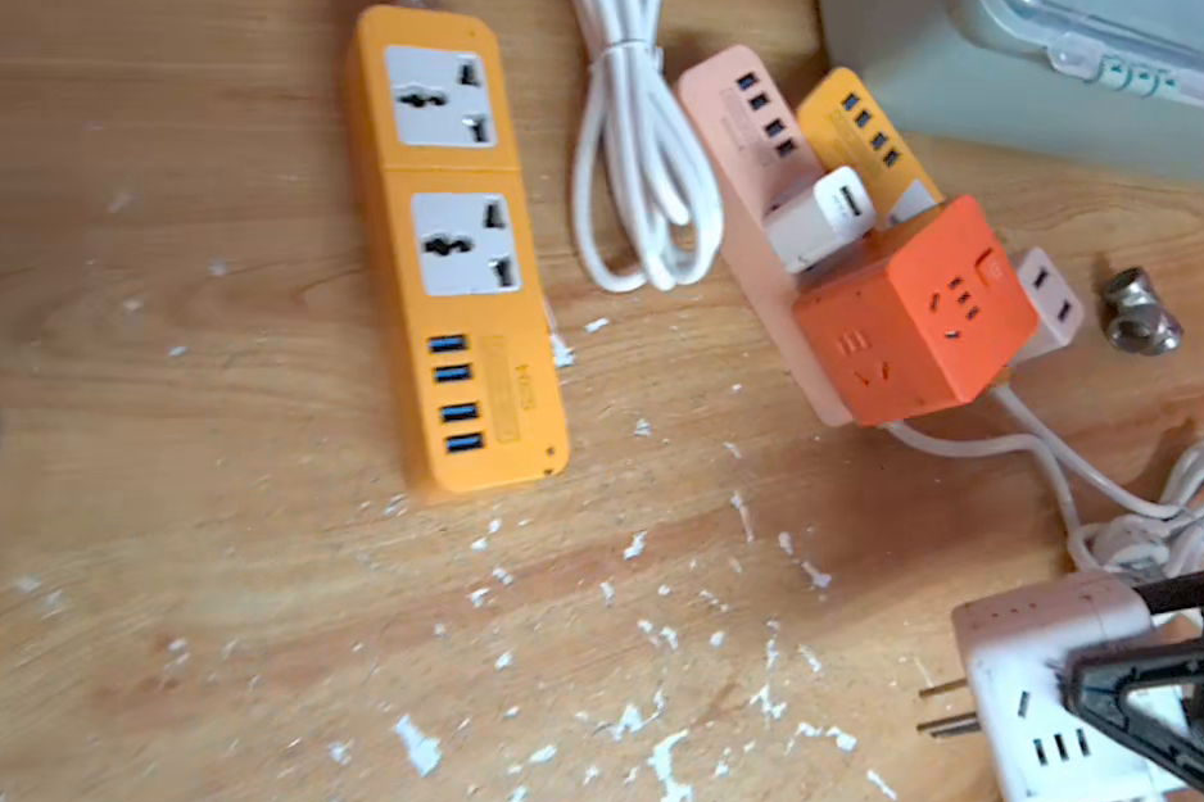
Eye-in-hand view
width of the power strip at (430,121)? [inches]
I'd say 2.1 in.

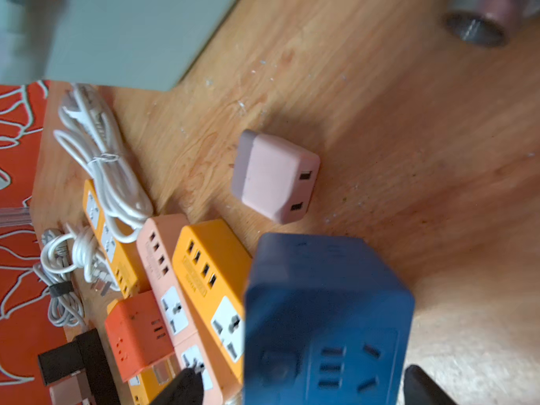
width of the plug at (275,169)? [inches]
I'd say 1.9 in.

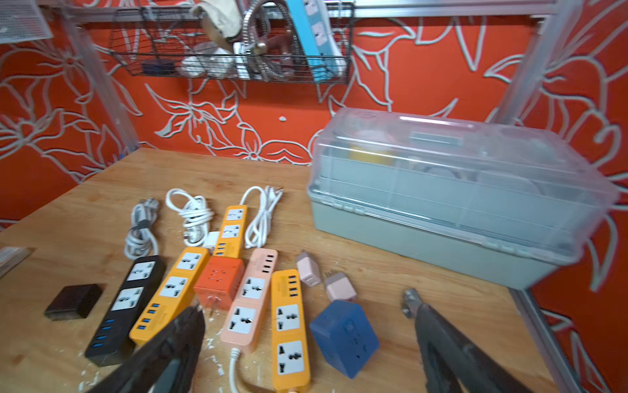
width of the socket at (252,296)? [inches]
I'd say 2.1 in.

